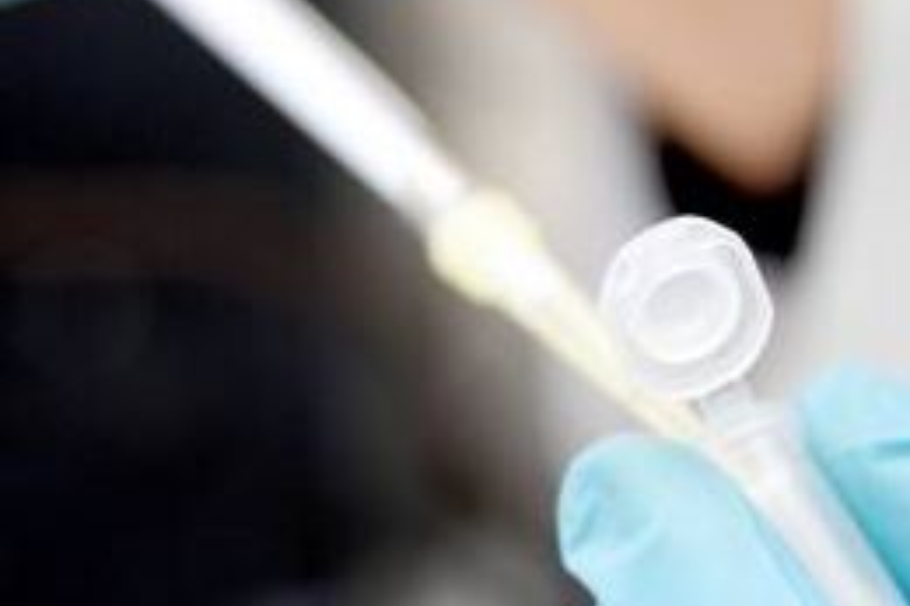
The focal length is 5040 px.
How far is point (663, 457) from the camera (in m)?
0.353
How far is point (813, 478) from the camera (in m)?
0.358
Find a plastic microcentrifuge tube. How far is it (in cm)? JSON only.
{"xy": [757, 443], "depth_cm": 35.3}
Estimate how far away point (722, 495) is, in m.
0.349
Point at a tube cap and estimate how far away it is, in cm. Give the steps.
Position in the image: (687, 310)
Opposite edges: (663, 222), (712, 394)
Span in the image = sqrt((712 - 663)^2 + (394 - 222)^2) = 179 px
Actual span ≈ 1.2 cm
Distance from the camera = focal length * actual span / span in the image = 5040 * 1.2 / 179 = 33.8 cm
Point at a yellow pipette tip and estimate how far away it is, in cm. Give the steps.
Position in the image: (540, 299)
Opposite edges: (446, 208), (694, 439)
Span in the image = sqrt((694 - 446)^2 + (439 - 208)^2) = 339 px
Actual span ≈ 2.6 cm
Distance from the camera = focal length * actual span / span in the image = 5040 * 2.6 / 339 = 38.7 cm
